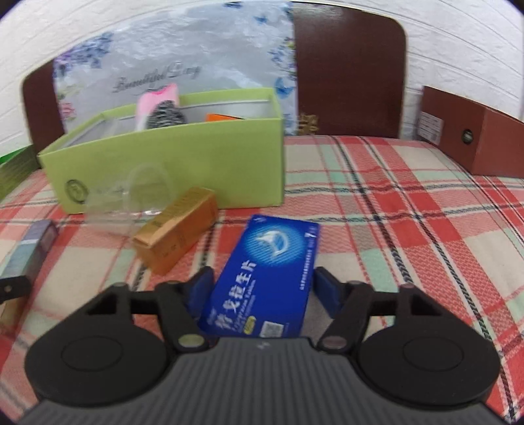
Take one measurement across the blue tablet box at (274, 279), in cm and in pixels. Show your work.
Real size: about 4.8 cm
Edge pixels: (222, 271), (310, 286)
Size in the image = sqrt((310 - 222)^2 + (286 - 271)^2) = 89 px
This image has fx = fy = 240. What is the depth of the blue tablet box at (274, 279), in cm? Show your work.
Distance = focal length * real size / size in the image = 240 * 4.8 / 89 = 12.9 cm
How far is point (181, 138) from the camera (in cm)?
18.7
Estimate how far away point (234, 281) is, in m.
0.125
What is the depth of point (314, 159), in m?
0.313
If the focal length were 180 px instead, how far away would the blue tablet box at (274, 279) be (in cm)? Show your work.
Distance = focal length * real size / size in the image = 180 * 4.8 / 89 = 9.7 cm
